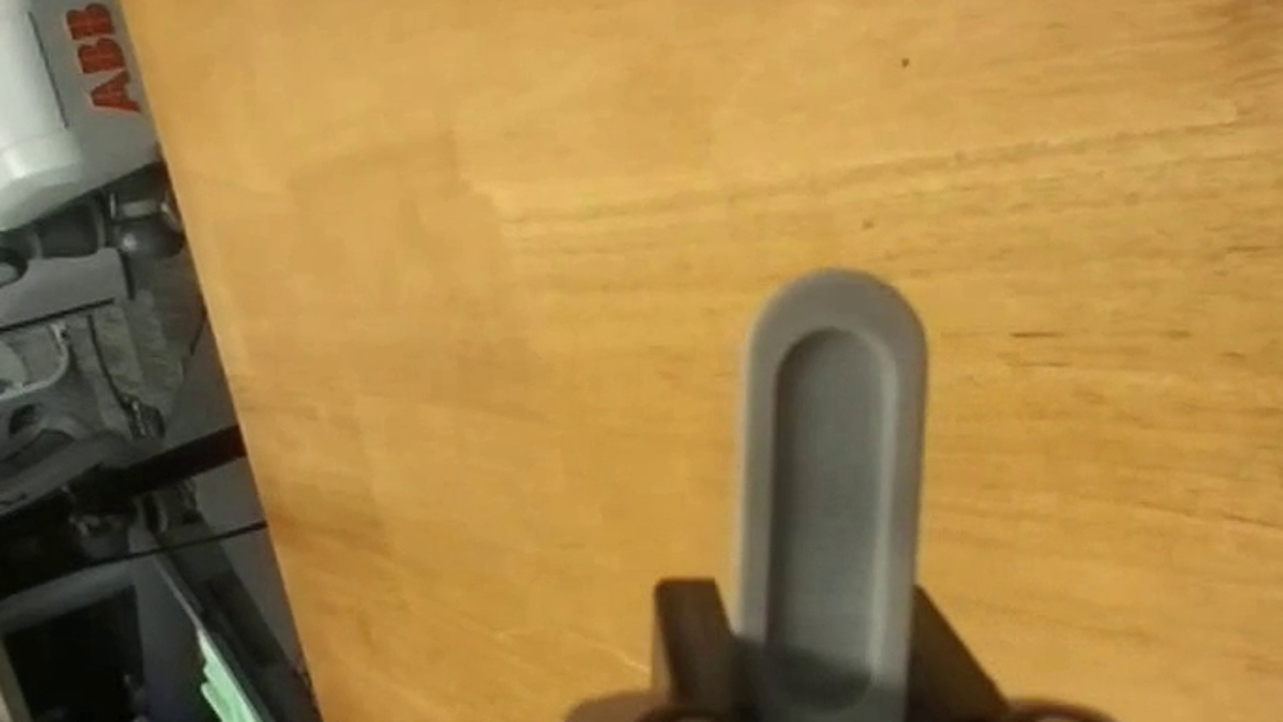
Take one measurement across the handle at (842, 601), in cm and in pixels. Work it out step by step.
Physical span ≈ 1.9 cm
Endpoints: (738, 598), (913, 604)
Span in pixels = √((913 - 738)² + (604 - 598)²) = 175 px
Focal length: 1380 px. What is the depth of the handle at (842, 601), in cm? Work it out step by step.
Distance = focal length · physical span / span in pixels = 1380 · 1.9 / 175 = 15.0 cm
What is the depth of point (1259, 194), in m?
0.234
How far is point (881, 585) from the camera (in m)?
0.146
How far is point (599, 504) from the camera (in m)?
0.445
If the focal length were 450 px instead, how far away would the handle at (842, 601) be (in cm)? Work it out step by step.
Distance = focal length · physical span / span in pixels = 450 · 1.9 / 175 = 4.9 cm
